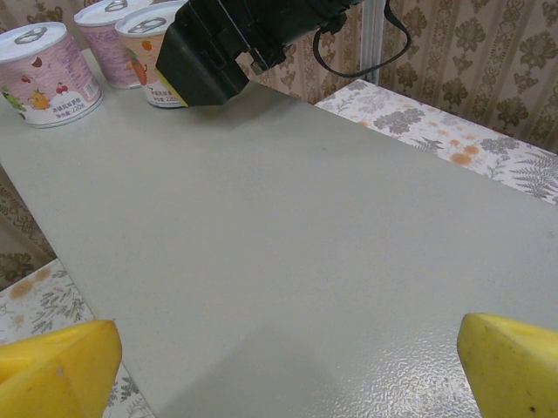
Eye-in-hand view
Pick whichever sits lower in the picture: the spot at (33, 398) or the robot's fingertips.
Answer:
The spot at (33, 398) is lower in the picture.
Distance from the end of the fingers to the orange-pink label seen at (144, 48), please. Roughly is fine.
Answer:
0.25 m, roughly.
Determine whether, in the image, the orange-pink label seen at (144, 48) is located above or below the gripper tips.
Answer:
The orange-pink label seen at (144, 48) appears above the gripper tips in the image.
